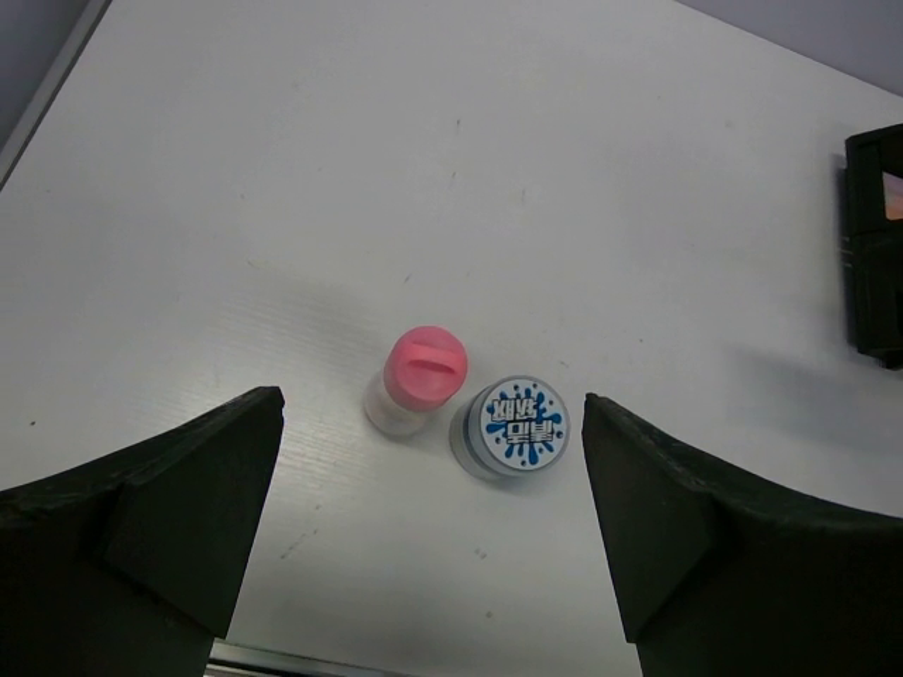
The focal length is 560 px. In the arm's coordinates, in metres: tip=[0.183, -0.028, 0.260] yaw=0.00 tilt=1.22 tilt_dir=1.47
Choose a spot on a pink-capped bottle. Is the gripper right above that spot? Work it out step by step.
Pink-capped bottle: at (425, 373)
Going straight down, the gripper lands at: (348, 478)
Gap right in the picture ≈ 0.026 m
Gap up in the picture ≈ 0.043 m
Picture right, in the arm's axes = (cos(yaw), sin(yaw)) = (cos(0.00), sin(0.00)) = (1.000, 0.000)
Picture up, in the arm's axes = (-sin(yaw), cos(yaw)) = (0.000, 1.000)
Move = gap right * picture right + gap up * picture up = 0.026 * (1.000, 0.000) + 0.043 * (0.000, 1.000) = (0.026, 0.043) m
Goal = tip + move = (0.183, -0.028) + (0.026, 0.043) = (0.209, 0.015) m
Length of the move = sqrt(0.026^2 + 0.043^2) = 0.050 m
Lined up (within 0.02 m)? 0.050 >= 0.02, so no
